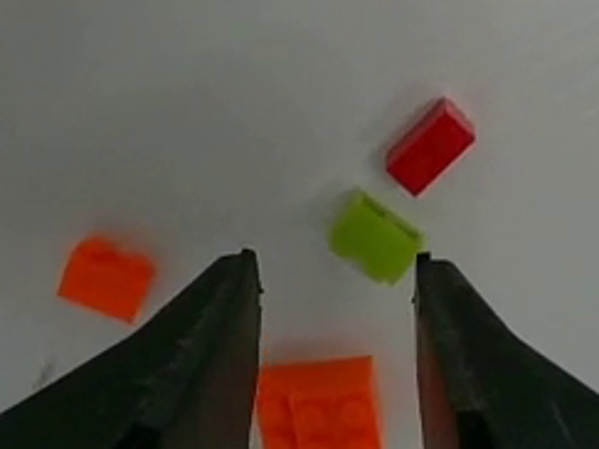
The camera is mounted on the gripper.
In the image, going from the orange double brick seen at column 321, row 418 to the green brick seen at column 370, row 238, is the direction up or down?
Up
In the picture, would the orange double brick seen at column 321, row 418 be moved right or left to get to the orange lego seen at column 107, row 280?
Left
Is the orange lego seen at column 107, row 280 narrow enough to fit in the gripper, which opens to 1.1 in?
Yep
Considering only the image's vertical axis, to reach the orange lego seen at column 107, row 280, which way does the orange double brick seen at column 321, row 418 need to move?
Up
